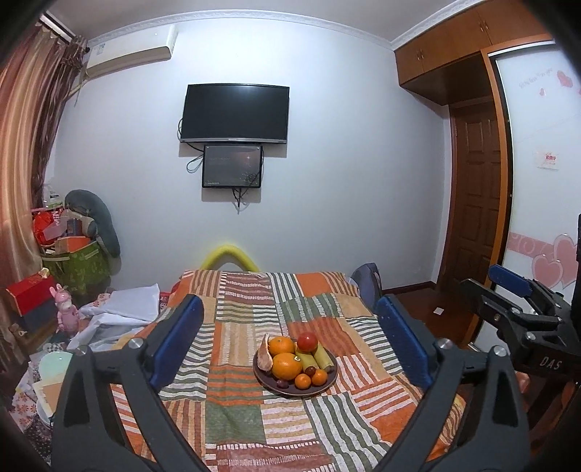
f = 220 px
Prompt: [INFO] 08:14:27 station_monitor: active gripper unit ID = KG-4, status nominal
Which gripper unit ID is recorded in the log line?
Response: KG-4

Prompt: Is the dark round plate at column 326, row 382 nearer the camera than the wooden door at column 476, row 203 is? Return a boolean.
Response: True

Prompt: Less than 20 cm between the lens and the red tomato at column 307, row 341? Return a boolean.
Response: False

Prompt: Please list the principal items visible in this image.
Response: Fruit, round plate, patchwork cloth, wall screens, air conditioner, curtain, door

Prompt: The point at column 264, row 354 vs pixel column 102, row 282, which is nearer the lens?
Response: The point at column 264, row 354

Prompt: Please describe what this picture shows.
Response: The picture shows a room in which a plate of assorted fruit rests on a striped patchwork cloth, with two dark screens mounted on the wall behind it and parts of a black gripper in the foreground.

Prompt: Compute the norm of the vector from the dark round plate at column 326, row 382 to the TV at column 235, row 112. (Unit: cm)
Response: 153 cm

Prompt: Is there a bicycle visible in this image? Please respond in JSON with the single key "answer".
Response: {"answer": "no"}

